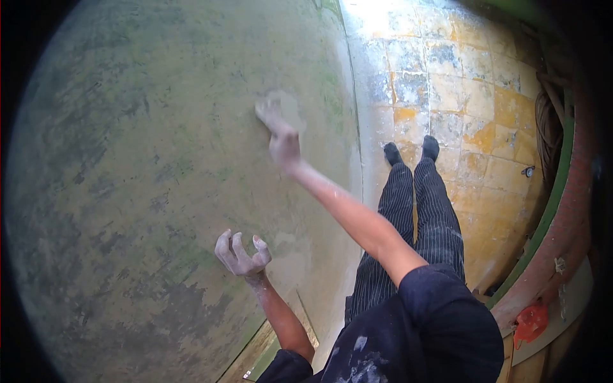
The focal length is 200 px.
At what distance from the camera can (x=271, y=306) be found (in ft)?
1.239

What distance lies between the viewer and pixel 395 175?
99.3 centimetres

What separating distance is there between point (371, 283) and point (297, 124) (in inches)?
19.97

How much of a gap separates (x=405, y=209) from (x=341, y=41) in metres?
0.851

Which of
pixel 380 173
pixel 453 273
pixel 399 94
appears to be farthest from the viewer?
pixel 380 173

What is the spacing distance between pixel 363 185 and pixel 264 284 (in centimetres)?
102.7

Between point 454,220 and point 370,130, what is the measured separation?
711mm

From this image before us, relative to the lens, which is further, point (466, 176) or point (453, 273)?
point (466, 176)

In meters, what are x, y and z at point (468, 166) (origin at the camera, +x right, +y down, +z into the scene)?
(0.936, -0.200, 0.814)

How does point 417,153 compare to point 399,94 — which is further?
point 417,153

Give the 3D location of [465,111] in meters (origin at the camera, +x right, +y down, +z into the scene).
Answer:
(0.831, -0.463, 0.673)

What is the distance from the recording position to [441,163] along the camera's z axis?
2.967 ft

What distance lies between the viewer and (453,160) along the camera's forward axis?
33.39 inches

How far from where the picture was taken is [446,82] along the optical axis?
64.3cm

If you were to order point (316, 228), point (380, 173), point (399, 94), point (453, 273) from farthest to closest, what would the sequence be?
point (380, 173) → point (399, 94) → point (316, 228) → point (453, 273)

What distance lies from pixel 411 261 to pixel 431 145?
0.896m

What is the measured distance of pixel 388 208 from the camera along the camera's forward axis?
0.829 metres

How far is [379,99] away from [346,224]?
33.63 inches

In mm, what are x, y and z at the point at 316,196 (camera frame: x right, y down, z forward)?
(23, -9, 395)

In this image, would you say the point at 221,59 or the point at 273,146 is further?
the point at 273,146

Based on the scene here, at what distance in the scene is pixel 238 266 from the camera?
324 mm

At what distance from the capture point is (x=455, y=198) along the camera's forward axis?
37.72 inches

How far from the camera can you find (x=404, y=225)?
695 mm
